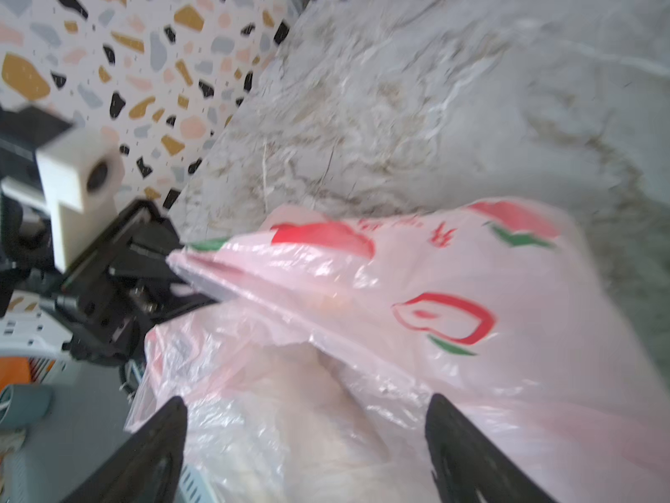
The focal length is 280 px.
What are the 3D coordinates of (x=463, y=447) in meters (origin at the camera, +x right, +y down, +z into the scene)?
(0.031, 0.044, 0.072)

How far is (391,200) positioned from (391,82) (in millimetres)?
212

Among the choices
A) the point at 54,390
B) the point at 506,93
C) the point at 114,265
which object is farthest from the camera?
the point at 54,390

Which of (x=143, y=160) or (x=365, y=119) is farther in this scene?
(x=143, y=160)

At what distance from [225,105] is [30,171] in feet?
2.184

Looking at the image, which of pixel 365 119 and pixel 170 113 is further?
pixel 170 113

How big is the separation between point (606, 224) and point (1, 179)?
47.7 cm

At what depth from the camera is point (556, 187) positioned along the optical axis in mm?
335

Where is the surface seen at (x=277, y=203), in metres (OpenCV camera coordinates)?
(-0.107, -0.080, 0.500)

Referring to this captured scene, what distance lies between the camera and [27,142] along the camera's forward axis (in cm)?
11.9

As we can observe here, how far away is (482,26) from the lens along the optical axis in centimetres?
44.8

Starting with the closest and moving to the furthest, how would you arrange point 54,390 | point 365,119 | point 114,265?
1. point 114,265
2. point 365,119
3. point 54,390

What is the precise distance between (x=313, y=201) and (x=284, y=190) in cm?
7.1

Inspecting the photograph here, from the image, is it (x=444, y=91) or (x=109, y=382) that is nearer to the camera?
(x=444, y=91)

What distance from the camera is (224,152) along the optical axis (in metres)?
0.626

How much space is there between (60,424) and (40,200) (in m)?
0.696

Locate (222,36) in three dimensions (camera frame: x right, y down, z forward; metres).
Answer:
(-0.266, -0.467, 0.629)

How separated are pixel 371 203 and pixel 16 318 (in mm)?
496

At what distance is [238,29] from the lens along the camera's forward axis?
648 millimetres

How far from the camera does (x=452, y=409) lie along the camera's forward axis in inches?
3.24

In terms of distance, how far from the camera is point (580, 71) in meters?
0.368

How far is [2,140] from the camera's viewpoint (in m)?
0.117

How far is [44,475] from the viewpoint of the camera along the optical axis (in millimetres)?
510
